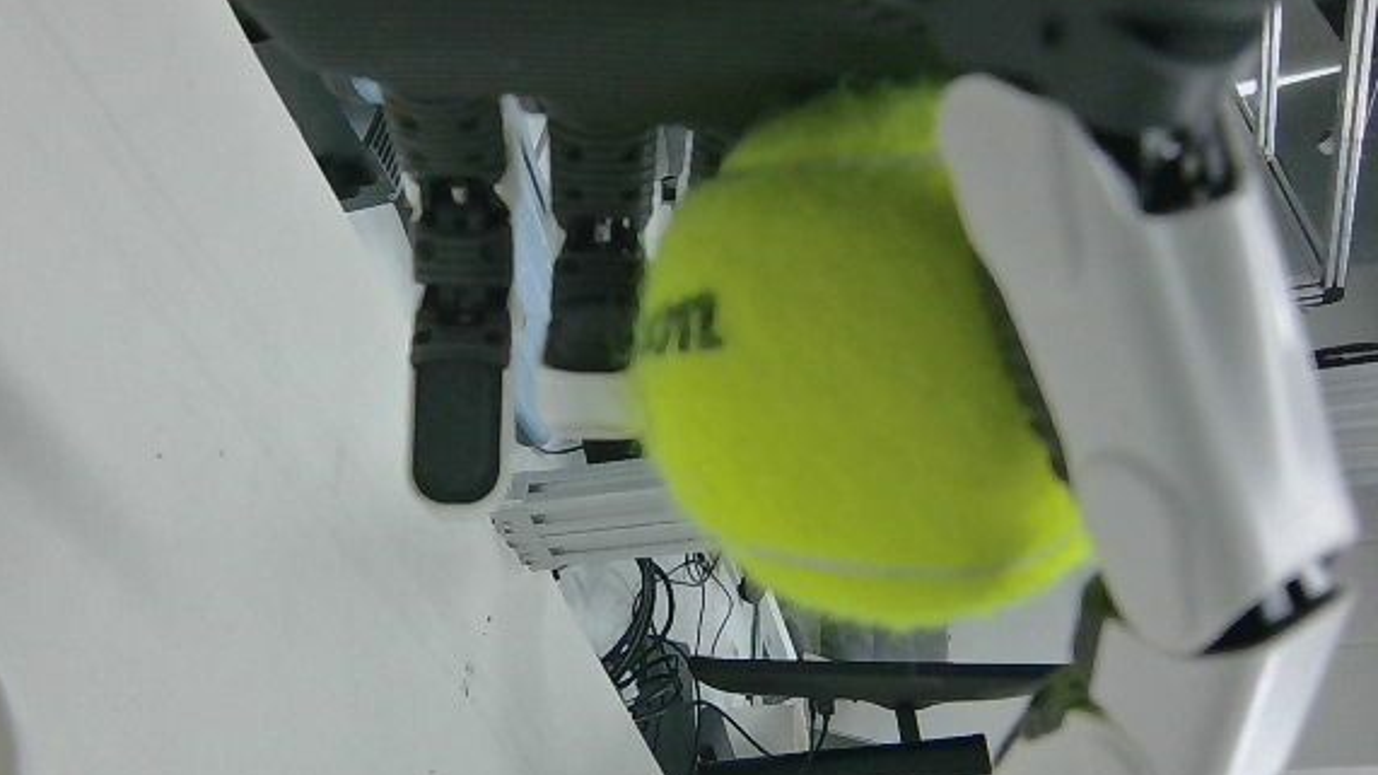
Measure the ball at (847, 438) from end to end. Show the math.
Physical span ≈ 5.1 cm
Edge pixels: (748, 139), (910, 627)
Span in the image = √((910 − 748)² + (627 − 139)²) = 514 px
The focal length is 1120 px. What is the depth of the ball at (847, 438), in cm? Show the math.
Depth = focal length × physical span / span in the image = 1120 × 5.1 / 514 = 11.1 cm
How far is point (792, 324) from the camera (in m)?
0.100
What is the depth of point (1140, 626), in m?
0.085
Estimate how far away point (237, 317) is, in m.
0.468
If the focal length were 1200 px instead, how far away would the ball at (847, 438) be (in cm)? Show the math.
Depth = focal length × physical span / span in the image = 1200 × 5.1 / 514 = 11.9 cm
